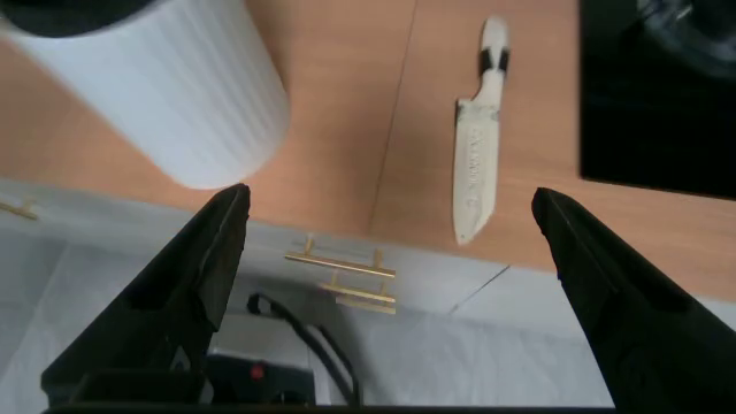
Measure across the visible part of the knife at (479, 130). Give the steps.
Actual span ≈ 4.3 cm
Edge pixels: (456, 128), (499, 132)
Span in pixels = √((499 − 456)² + (132 − 128)²) = 43 px
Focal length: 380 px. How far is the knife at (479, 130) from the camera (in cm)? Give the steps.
Distance = focal length × actual span ÷ span in pixels = 380 × 4.3 ÷ 43 = 38.0 cm
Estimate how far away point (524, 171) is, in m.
0.368
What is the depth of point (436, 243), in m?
0.345
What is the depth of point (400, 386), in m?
1.007
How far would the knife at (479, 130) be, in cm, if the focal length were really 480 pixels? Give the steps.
Distance = focal length × actual span ÷ span in pixels = 480 × 4.3 ÷ 43 = 48.0 cm
